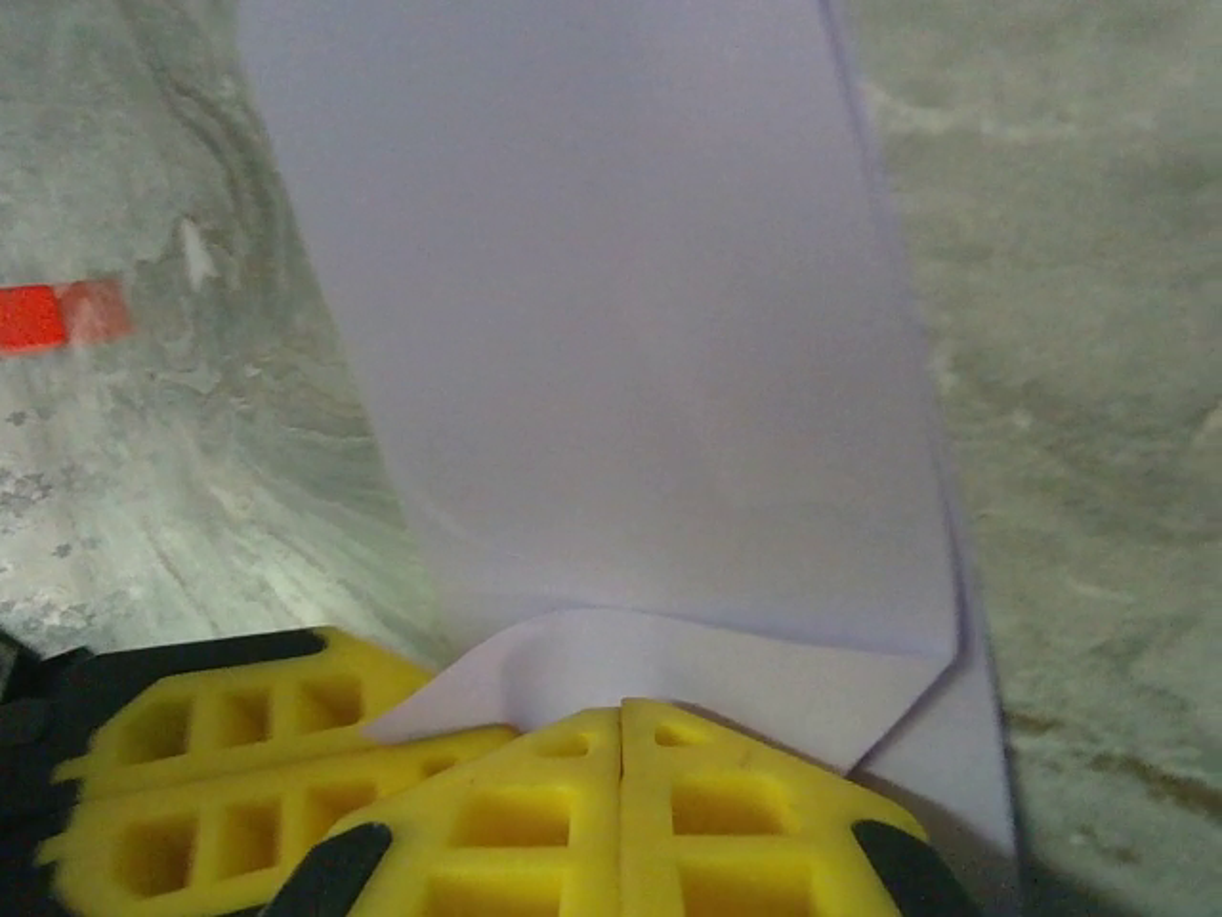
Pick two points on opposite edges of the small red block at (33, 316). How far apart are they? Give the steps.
Physical size ~ 3.2 cm
Endpoints: (33, 285), (33, 350)
Size in the image = 350 - 285 = 65 px
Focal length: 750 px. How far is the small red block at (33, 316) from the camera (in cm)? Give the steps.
Distance from the camera = focal length * physical size / size in the image = 750 * 3.2 / 65 = 36.9 cm
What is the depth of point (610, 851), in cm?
6.0
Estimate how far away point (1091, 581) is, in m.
0.056
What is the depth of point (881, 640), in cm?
7.1
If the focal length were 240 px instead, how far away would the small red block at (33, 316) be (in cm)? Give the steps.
Distance from the camera = focal length * physical size / size in the image = 240 * 3.2 / 65 = 11.8 cm
